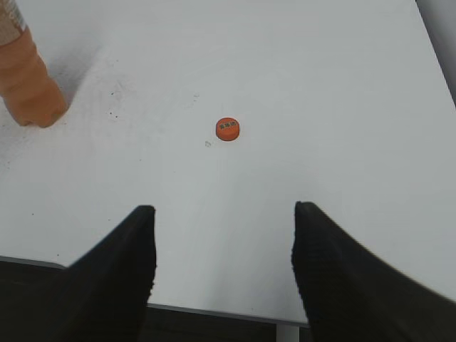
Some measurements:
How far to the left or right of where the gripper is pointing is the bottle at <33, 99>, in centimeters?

left: 21.0cm

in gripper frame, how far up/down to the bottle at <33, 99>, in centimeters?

down: 3.1cm

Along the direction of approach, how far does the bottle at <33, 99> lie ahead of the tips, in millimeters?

approx. 293mm

